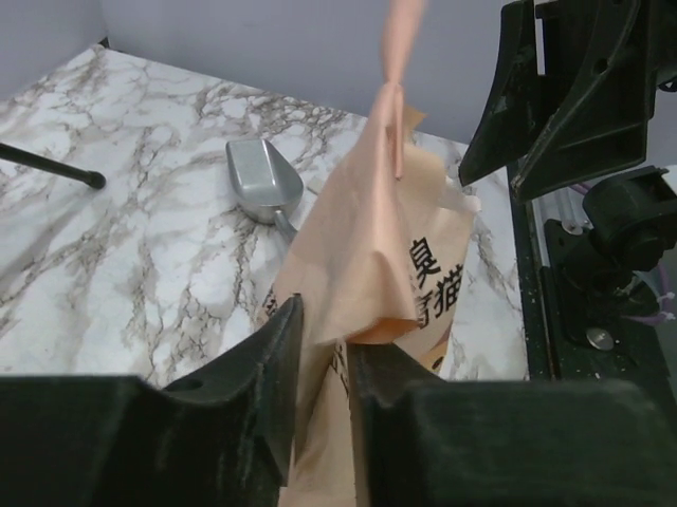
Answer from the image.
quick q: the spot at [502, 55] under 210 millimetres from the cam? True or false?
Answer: False
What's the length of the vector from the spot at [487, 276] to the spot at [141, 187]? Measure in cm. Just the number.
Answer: 42.7
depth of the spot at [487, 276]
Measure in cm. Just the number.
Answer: 49.5
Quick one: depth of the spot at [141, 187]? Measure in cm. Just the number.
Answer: 49.1
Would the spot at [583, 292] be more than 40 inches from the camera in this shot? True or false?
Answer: False
